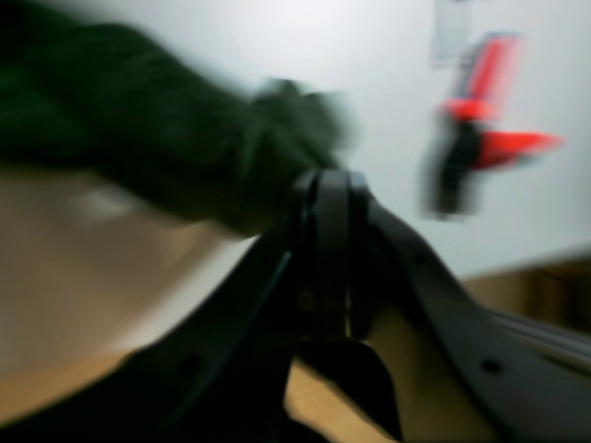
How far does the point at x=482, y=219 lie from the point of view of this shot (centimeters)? Approximately 38.4 cm.
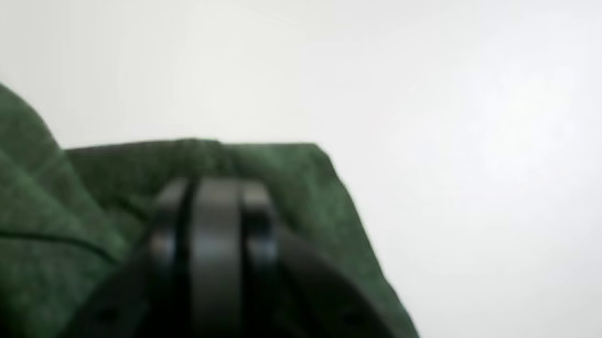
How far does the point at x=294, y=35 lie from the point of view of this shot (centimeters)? Approximately 17.6 cm.
